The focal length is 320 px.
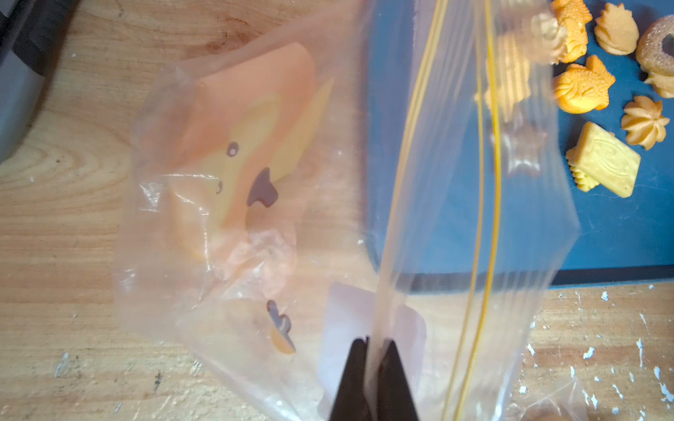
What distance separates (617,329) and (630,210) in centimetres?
9.2

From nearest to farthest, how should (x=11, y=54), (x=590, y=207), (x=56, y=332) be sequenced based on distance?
(x=11, y=54) < (x=56, y=332) < (x=590, y=207)

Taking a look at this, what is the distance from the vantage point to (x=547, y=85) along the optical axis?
0.731 ft

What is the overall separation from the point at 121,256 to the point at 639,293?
38.1cm

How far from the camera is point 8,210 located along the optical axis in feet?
0.65

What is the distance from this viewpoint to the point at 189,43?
20.6 cm

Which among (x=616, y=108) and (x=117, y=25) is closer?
(x=117, y=25)

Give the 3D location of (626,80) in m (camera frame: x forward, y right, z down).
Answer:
(0.236, 0.250, -0.104)

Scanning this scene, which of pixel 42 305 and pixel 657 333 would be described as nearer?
pixel 42 305

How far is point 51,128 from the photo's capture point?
0.657 ft

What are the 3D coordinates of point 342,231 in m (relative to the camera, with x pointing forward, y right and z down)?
(0.213, 0.005, 0.012)

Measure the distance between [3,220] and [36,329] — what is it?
0.190 ft

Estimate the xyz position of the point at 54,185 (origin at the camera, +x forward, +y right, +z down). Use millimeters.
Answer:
(201, -156, -15)

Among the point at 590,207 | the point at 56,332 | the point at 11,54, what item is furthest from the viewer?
the point at 590,207

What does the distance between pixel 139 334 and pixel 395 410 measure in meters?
0.18

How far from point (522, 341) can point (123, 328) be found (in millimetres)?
259

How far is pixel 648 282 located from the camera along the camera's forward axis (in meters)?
0.24

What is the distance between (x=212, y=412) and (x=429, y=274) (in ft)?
0.50

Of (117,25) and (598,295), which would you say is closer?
(117,25)

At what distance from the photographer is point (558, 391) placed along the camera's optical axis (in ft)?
0.79

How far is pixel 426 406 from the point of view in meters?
0.23

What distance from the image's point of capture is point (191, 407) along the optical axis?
21.2cm

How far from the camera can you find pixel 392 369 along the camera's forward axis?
3.28 inches
